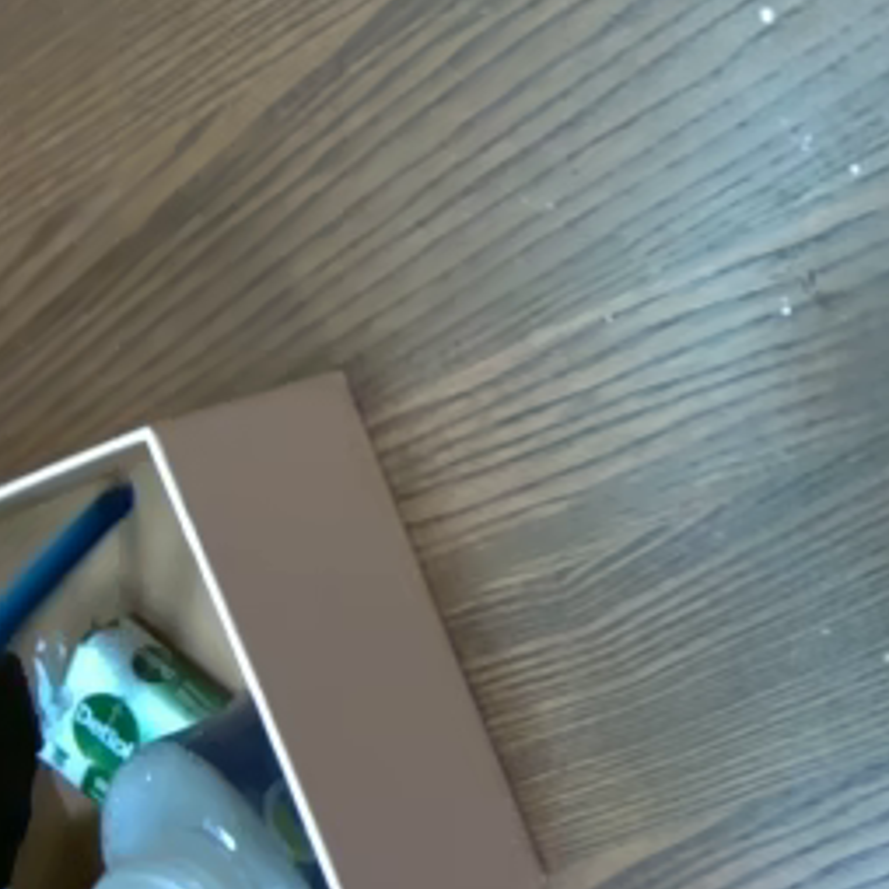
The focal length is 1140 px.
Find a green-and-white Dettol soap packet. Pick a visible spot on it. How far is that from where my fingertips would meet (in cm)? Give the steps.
Where the fingertips would meet: at (554, 720), depth ≈ 9.5 cm
Green-and-white Dettol soap packet: at (134, 694), depth ≈ 39.1 cm
Ahead = object depth − fingertip depth = 39.1 − 9.5 = 29.6 cm
Right of the fingertips ≈ -14.6 cm
Down from the fingertips ≈ 10.0 cm
Straight-line distance = √(ahead² + right² + down²) = √(29.6² + (-14.6)² + 10.0²) = 34.5 cm
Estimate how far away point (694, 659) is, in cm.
36.2
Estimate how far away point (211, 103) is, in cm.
39.7
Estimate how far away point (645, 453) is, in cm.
36.1
